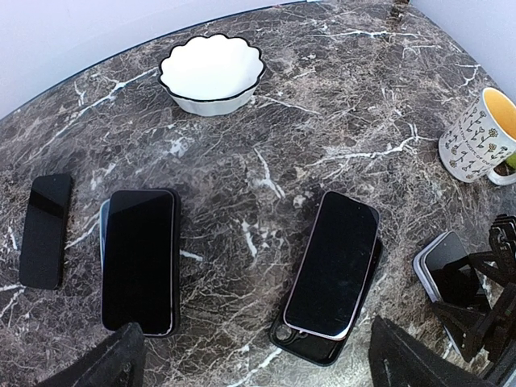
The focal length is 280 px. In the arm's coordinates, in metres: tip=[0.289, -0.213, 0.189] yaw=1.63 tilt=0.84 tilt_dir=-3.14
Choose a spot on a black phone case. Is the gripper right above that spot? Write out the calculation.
Black phone case: at (38, 274)
Where the gripper would land: (246, 323)
Offset right in the picture ≈ -0.250 m
Offset up in the picture ≈ 0.031 m
Picture right, in the arm's axes = (cos(yaw), sin(yaw)) = (cos(1.63), sin(1.63)) = (-0.059, 0.998)
Picture up, in the arm's axes = (-sin(yaw), cos(yaw)) = (-0.998, -0.059)
Move = offset right × picture right + offset up × picture up = -0.250 × (-0.059, 0.998) + 0.031 × (-0.998, -0.059) = (-0.016, -0.251) m
Target = tip + move = (0.289, -0.213) + (-0.016, -0.251) = (0.273, -0.464) m
Distance to move = √((-0.016)² + (-0.251)²) = 0.252 m
Lined up (within 0.02 m)? 0.252 ≥ 0.02, so no
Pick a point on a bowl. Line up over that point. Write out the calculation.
Bowl: at (212, 74)
Where the gripper would land: (246, 323)
Offset right in the picture ≈ -0.048 m
Offset up in the picture ≈ 0.318 m
Picture right, in the arm's axes = (cos(yaw), sin(yaw)) = (cos(1.63), sin(1.63)) = (-0.059, 0.998)
Picture up, in the arm's axes = (-sin(yaw), cos(yaw)) = (-0.998, -0.059)
Move = offset right × picture right + offset up × picture up = -0.048 × (-0.059, 0.998) + 0.318 × (-0.998, -0.059) = (-0.315, -0.067) m
Target = tip + move = (0.289, -0.213) + (-0.315, -0.067) = (-0.026, -0.280) m
Distance to move = √((-0.315)² + (-0.067)²) = 0.322 m
Lined up before the move (within 0.02 m)? 0.322 ≥ 0.02, so no
